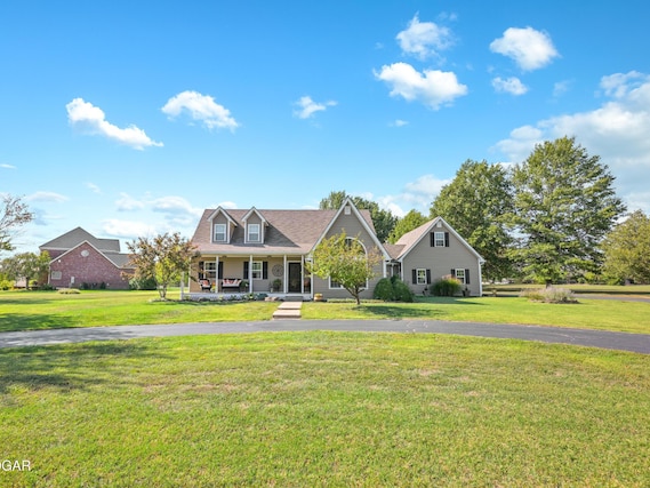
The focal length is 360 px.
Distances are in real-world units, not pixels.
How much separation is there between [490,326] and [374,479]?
11371 millimetres

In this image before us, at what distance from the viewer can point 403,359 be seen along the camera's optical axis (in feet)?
27.3

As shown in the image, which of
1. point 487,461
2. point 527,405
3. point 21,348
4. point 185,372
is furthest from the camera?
point 21,348

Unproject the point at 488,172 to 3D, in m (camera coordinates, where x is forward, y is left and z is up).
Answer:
(45.83, -20.36, 8.98)

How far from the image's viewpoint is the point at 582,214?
1553 inches

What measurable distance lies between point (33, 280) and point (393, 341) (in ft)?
169

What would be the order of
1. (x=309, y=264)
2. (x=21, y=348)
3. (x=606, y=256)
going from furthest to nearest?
(x=606, y=256)
(x=309, y=264)
(x=21, y=348)

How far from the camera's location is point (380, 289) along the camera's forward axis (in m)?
23.4

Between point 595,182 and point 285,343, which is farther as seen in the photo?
point 595,182

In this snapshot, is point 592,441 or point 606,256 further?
point 606,256

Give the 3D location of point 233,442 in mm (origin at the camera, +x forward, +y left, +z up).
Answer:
(4261, 1104, -2388)

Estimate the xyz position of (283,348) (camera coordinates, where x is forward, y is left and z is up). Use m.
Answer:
(9.23, 1.08, -2.69)

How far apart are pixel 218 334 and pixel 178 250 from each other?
12192mm

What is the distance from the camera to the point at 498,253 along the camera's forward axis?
43.6 m

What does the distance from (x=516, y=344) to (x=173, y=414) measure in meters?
9.25

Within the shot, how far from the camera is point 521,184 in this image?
44.6m

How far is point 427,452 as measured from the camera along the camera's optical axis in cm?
423

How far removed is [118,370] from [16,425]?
2477 millimetres

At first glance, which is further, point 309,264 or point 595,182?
point 595,182

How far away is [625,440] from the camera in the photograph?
15.5 ft

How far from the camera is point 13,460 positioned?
384 cm

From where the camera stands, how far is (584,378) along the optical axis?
7.28 m

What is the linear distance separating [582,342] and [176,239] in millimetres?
20784
